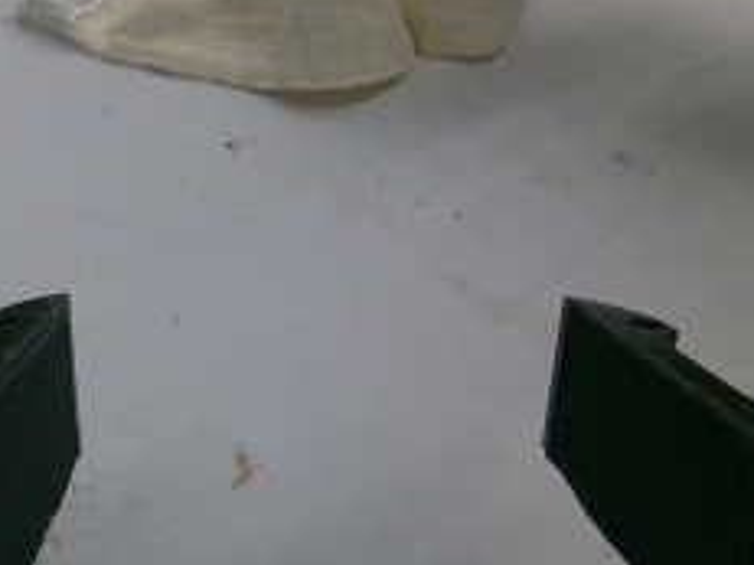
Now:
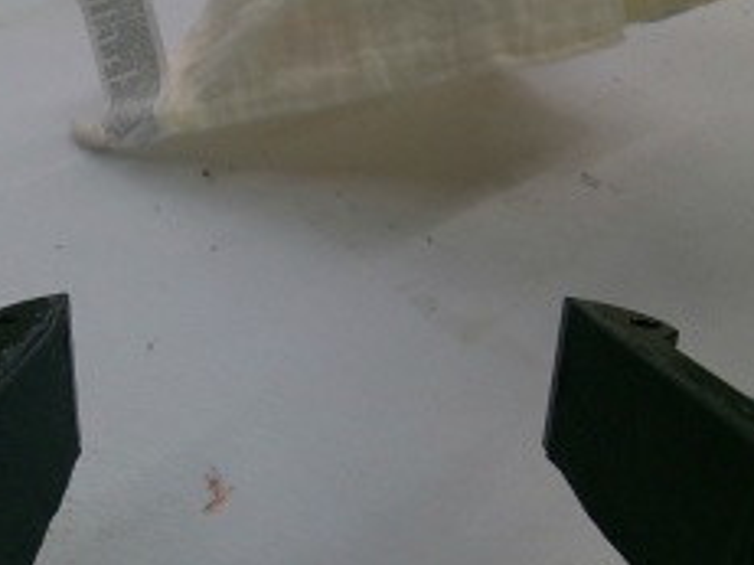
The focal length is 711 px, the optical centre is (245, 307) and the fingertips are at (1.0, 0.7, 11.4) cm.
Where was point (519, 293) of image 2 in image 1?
[552, 274]
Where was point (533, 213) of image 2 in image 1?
[565, 192]
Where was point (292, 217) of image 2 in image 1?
[318, 190]
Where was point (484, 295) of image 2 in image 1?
[516, 274]
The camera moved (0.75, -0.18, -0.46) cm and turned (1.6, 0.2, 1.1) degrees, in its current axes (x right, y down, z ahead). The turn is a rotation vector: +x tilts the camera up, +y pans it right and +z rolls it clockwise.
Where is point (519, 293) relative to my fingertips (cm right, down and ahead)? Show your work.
Match in image 1: (552, 274)
Lens distortion: small
With the camera's turn undone = (552, 274) rotated by (-1.6, -0.2, -1.1) degrees = (548, 288)
Disparity in x = 548 − 519 = 29 px
Pixels from centre = 548 − 245 = 303 px
Depth = (focal length × move right − pixels from centre × move ahead) / disparity = (711 × 0.75 − 303 × (-0.46)) / 29 = (533.25 − (-139.38)) / 29 = 672.63 / 29 = 23.2 cm
Right of the camera = (x − centre x) × depth / focal length = (519 − 245) × 23.2 / 711 = 8.9 cm
Down from the camera = (y − centre y) × depth / focal length = (293 − 307) × 23.2 / 711 = -0.5 cm
From the fingertips = (right, down, depth) − fingertips = (8.9, -0.5, 23.2) − (1.0, 0.7, 11.4) = (7.9, -1.2, 11.8) cm
Would the fingertips close on that exact spot? no
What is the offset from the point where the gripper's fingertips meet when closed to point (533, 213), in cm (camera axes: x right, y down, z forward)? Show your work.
Match in image 1: (565, 192)
Lens distortion: small
With the camera's turn undone = (565, 192) rotated by (-1.6, -0.2, -1.1) degrees = (559, 206)
Disparity in x = 559 − 533 = 26 px
Pixels from centre = 559 − 245 = 314 px
Depth = (focal length × move right − pixels from centre × move ahead) / disparity = (711 × 0.75 − 314 × (-0.46)) / 26 = (533.25 − (-144.44)) / 26 = 677.69 / 26 = 26.1 cm
Right of the camera = (x − centre x) × depth / focal length = (533 − 245) × 26.1 / 711 = 10.6 cm
Down from the camera = (y − centre y) × depth / focal length = (213 − 307) × 26.1 / 711 = -3.5 cm
From the fingertips = (right, down, depth) − fingertips = (10.6, -3.5, 26.1) − (1.0, 0.7, 11.4) = (9.6, -4.2, 14.7) cm
Would the fingertips close on that exact spot? no
